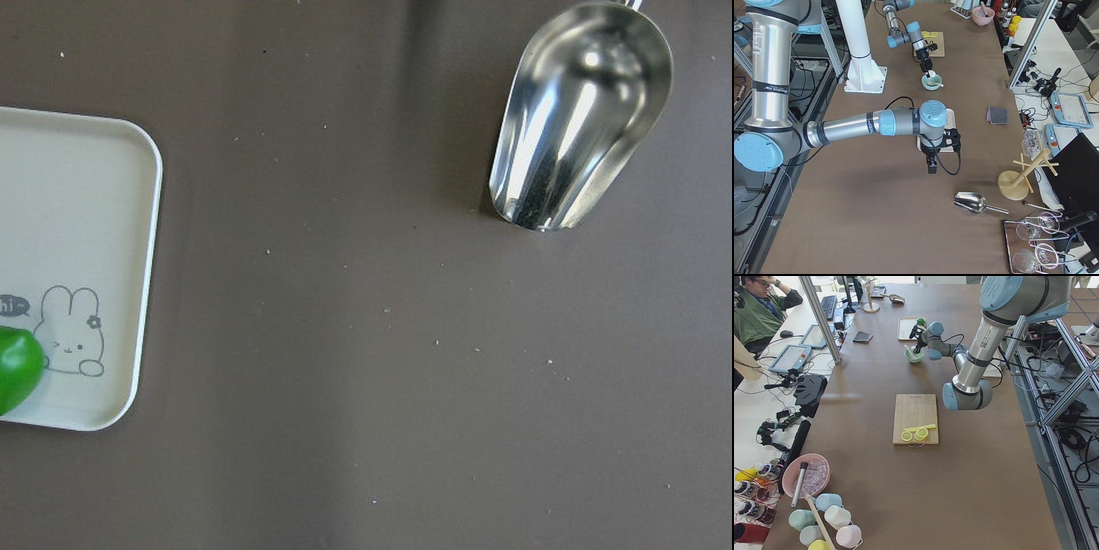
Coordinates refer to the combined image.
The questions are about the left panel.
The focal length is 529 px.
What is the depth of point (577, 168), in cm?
35.2
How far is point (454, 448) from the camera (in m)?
0.377
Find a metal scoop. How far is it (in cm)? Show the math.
Position in the image: (577, 114)
Edge pixels: (510, 90), (643, 137)
Size in pixels = sqrt((643 - 510)^2 + (137 - 90)^2) = 141 px
Real size ≈ 9.2 cm
Depth = focal length * real size / size in pixels = 529 * 9.2 / 141 = 34.5 cm
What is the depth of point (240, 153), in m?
0.383
